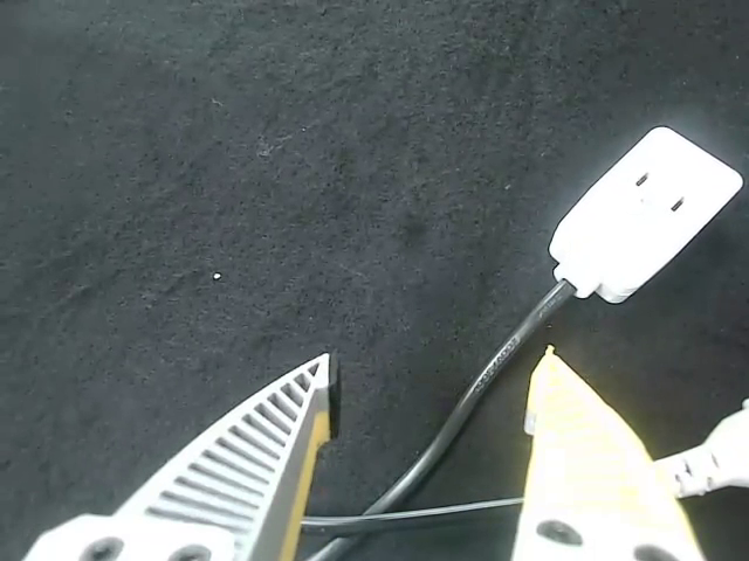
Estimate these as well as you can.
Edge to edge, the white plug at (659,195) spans 3 cm.
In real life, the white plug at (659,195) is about 6 cm long.
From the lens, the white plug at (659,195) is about 15 cm away.
